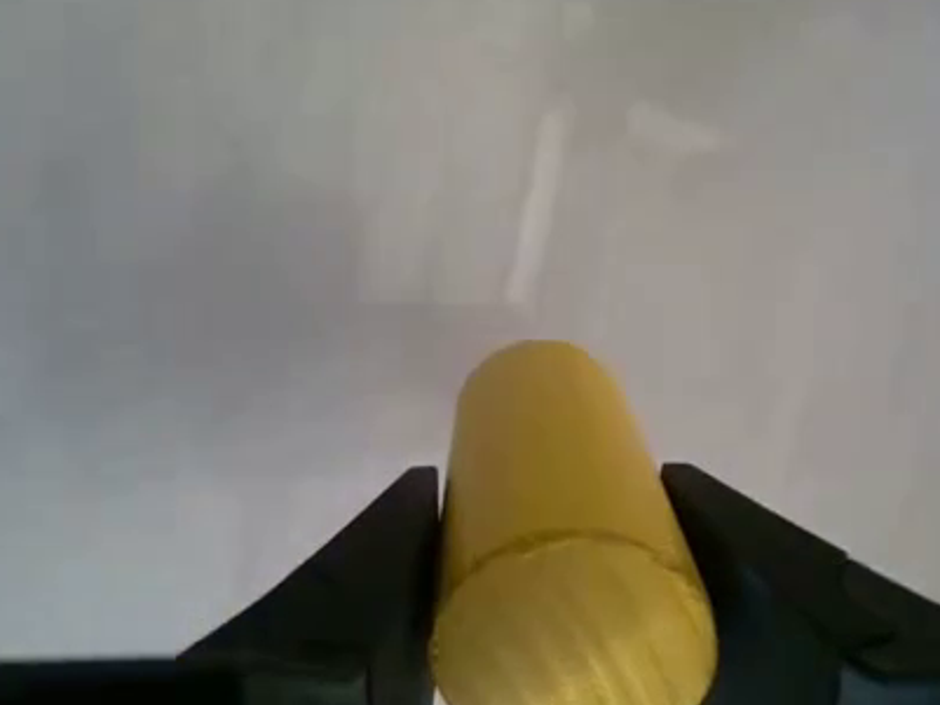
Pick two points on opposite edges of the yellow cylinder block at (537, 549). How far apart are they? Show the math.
Real span ~ 2.8 cm
Opposite edges: (445, 541), (694, 565)
Span in pixels = sqrt((694 - 445)**2 + (565 - 541)**2) = 250 px
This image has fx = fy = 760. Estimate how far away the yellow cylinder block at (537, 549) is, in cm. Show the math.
Distance from the camera = focal length * real span / span in pixels = 760 * 2.8 / 250 = 8.5 cm
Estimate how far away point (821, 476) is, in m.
0.198
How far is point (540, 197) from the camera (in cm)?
16.9
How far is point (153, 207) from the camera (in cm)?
15.1
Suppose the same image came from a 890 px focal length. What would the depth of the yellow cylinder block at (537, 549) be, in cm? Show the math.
Distance from the camera = focal length * real span / span in pixels = 890 * 2.8 / 250 = 10.0 cm
